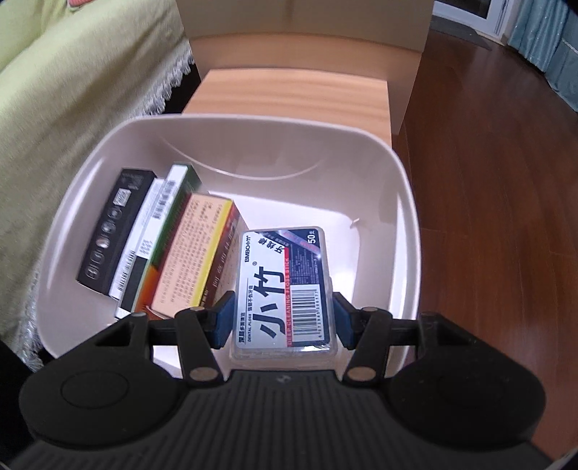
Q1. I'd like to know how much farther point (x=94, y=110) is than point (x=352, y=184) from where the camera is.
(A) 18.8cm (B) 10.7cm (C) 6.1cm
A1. B

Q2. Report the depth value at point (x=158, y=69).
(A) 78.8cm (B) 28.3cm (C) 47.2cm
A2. C

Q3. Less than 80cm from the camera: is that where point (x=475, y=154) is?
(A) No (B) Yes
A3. B

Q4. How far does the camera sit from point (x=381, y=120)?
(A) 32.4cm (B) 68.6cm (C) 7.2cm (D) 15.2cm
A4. A

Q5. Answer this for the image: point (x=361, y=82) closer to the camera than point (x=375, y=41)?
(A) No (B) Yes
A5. A

